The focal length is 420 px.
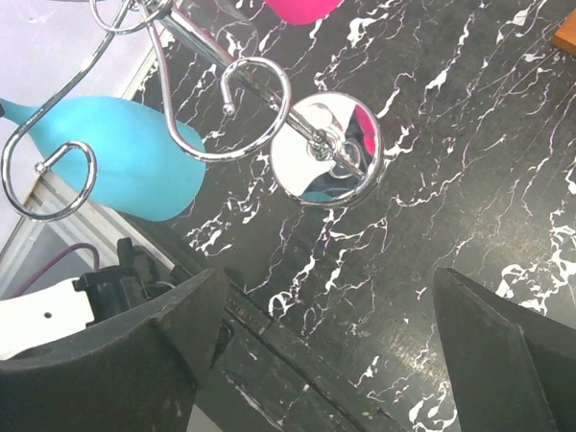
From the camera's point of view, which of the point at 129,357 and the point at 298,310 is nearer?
the point at 129,357

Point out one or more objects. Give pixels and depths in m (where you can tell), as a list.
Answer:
- chrome hook (49, 162)
- table (329, 281): 0.494 m
- teal glass (122, 156)

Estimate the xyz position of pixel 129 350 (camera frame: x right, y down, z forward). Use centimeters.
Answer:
(-3.1, 2.6, 8.4)

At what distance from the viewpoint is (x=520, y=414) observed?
0.076 metres

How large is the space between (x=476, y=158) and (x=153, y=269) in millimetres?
450

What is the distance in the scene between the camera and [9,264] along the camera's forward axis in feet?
2.349

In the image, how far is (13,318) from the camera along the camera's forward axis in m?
0.391

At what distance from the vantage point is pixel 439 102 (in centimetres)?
46.6

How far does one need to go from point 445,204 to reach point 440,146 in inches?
2.67

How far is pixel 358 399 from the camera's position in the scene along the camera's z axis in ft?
1.527

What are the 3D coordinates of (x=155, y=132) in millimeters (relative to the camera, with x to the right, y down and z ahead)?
(-93, -59, 307)

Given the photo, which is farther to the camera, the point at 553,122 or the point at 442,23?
the point at 442,23

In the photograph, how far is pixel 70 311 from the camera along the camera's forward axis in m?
0.420

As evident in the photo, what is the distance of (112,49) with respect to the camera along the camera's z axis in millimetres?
673

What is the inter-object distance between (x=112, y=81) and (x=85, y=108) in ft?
1.525

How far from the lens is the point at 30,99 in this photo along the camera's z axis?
2.055 feet

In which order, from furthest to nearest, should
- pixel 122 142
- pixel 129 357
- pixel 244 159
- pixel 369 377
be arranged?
pixel 244 159 > pixel 369 377 > pixel 122 142 > pixel 129 357

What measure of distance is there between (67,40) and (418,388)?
2.118 ft
